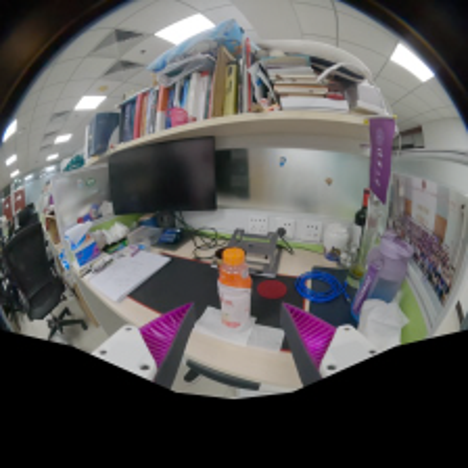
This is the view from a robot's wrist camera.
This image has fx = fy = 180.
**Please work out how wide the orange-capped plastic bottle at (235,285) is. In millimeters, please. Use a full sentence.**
The width of the orange-capped plastic bottle at (235,285) is 59 millimeters.

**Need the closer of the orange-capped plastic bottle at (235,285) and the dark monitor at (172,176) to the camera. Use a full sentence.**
Comparing the orange-capped plastic bottle at (235,285) and the dark monitor at (172,176), the smaller distance from the camera belongs to the orange-capped plastic bottle.

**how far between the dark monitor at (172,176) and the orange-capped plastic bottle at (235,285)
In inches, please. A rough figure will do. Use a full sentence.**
The 3D distance between the dark monitor at (172,176) and the orange-capped plastic bottle at (235,285) comes to 24 inches.

